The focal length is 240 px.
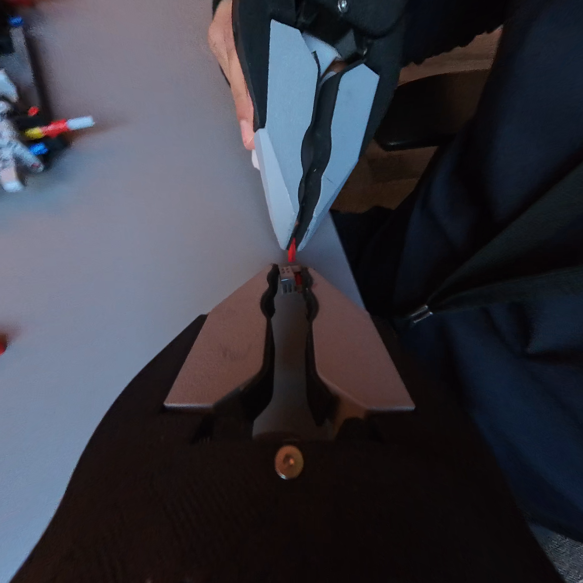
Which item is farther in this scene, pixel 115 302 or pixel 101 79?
pixel 101 79

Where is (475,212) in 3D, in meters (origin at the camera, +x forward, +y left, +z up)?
(0.159, -0.119, 0.052)

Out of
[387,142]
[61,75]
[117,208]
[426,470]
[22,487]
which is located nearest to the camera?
[426,470]

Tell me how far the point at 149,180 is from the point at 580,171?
0.24m

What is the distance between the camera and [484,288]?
0.457 ft

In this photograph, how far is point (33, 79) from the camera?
0.596 feet

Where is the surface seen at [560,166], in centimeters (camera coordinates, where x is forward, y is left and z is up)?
(11.4, -12.5, 5.8)

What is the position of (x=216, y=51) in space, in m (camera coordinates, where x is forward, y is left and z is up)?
(0.149, 0.046, 0.147)

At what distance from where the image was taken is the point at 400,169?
1179mm

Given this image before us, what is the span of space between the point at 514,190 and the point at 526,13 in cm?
9.2

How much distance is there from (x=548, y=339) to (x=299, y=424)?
138mm

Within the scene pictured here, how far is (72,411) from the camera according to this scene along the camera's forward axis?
12.9 cm

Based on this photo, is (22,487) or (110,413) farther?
(22,487)

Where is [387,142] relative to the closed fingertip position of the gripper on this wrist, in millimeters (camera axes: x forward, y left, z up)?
(125, -109, 154)

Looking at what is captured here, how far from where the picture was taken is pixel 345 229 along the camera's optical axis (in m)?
0.29

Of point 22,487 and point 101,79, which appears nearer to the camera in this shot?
point 22,487

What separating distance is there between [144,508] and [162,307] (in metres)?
0.12

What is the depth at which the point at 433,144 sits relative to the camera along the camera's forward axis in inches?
11.48

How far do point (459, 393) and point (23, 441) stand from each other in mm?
244

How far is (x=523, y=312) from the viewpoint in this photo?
0.13m

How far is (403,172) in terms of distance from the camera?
46.26 inches

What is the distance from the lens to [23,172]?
16.9 cm

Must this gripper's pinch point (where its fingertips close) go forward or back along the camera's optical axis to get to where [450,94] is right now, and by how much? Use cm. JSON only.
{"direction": "forward", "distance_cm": 13.7}

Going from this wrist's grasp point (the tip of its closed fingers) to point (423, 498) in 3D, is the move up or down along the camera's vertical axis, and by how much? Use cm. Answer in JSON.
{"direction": "down", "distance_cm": 5.3}

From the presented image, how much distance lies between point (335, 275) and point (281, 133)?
0.09 metres

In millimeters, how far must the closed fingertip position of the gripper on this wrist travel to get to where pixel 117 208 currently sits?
128

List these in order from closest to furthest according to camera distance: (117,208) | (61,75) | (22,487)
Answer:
1. (22,487)
2. (117,208)
3. (61,75)
